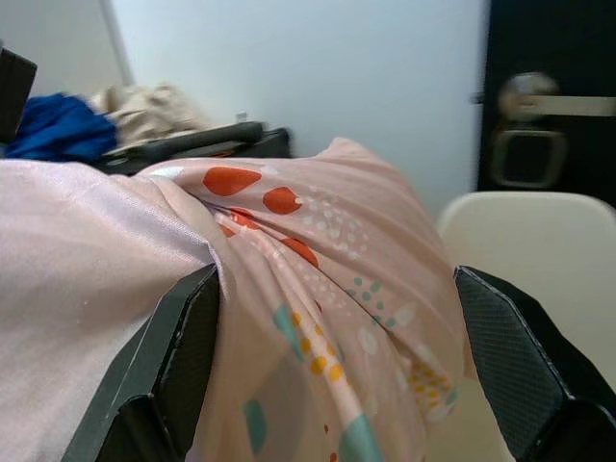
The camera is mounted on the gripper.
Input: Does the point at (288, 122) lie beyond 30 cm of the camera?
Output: Yes.
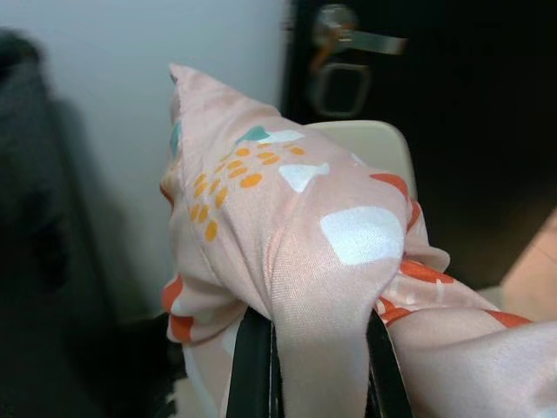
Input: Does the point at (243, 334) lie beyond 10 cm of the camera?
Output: No.
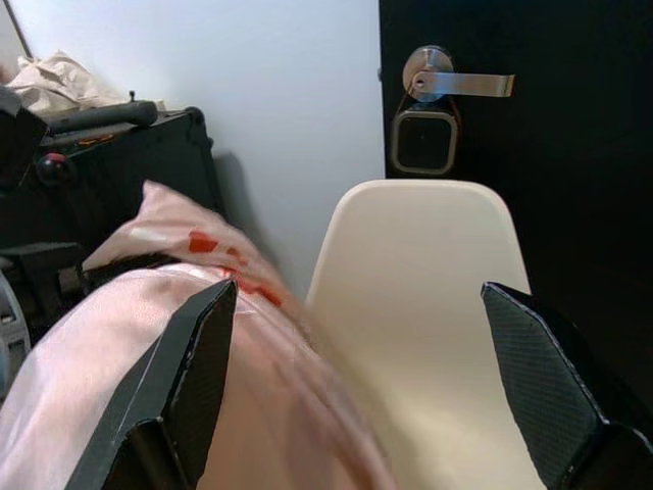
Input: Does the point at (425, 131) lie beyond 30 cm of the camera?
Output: Yes.
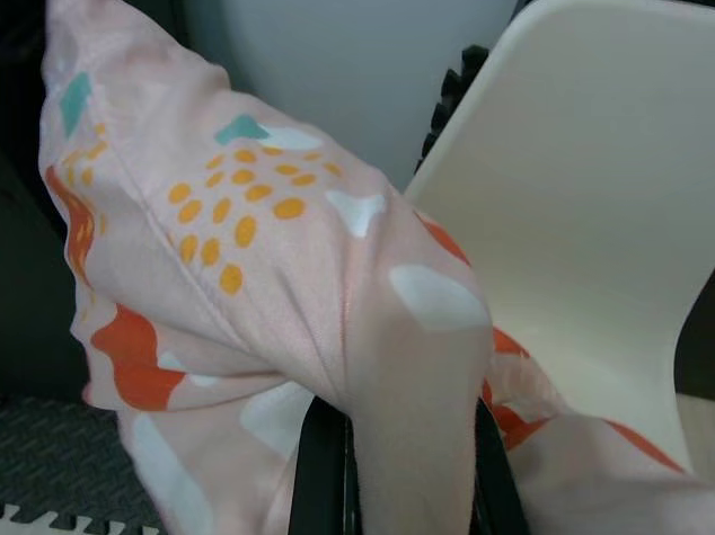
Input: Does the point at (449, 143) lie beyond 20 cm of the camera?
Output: Yes.
